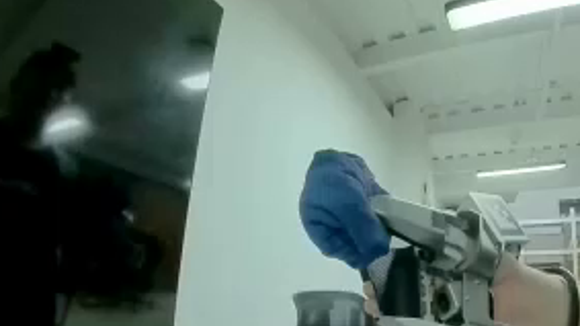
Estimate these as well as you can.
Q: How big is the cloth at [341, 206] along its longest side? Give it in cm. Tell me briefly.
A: 10.9 centimeters end to end.
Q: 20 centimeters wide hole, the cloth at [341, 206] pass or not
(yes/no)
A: Yes.
